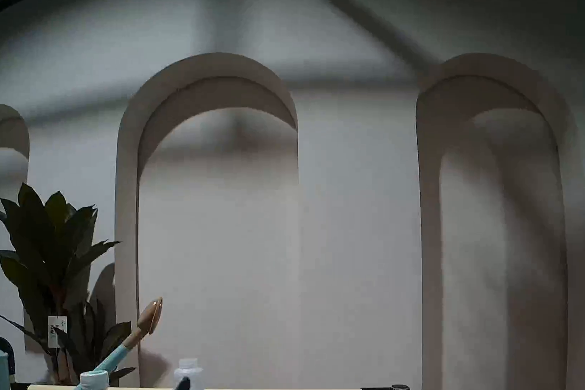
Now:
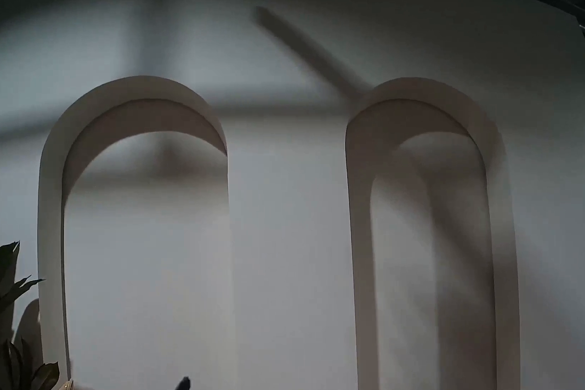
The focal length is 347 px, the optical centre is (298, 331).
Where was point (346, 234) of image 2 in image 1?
[415, 205]
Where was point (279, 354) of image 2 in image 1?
[343, 324]
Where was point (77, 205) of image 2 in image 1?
[152, 176]
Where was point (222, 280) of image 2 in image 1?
[288, 251]
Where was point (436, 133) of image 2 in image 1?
[507, 109]
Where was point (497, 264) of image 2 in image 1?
[571, 244]
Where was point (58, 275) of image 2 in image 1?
[132, 243]
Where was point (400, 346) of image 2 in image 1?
[467, 325]
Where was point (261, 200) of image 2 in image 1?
[330, 170]
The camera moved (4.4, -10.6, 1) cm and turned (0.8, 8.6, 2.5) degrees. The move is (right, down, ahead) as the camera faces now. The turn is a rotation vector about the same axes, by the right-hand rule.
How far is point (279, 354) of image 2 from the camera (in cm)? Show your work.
Same point in image 1: (343, 324)
Lens distortion: small
With the camera's turn undone = (343, 324) rotated by (-0.8, -8.6, -2.5) degrees = (290, 328)
Disparity in y = 328 − 354 = -26 px
Pixels from centre = 328 − 331 = -3 px
Depth = (focal length × move down − pixels from centre × move ahead) / disparity = (347 × (-10.6) − (-3) × 1) / (-26) = (-3678.2 − (-3)) / (-26) = -3675.2 / (-26) = 141.4 cm
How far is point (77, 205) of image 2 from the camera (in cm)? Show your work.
Same point in image 1: (152, 176)
Lens distortion: too large to triangulate
Depth ≈ 148.1 cm
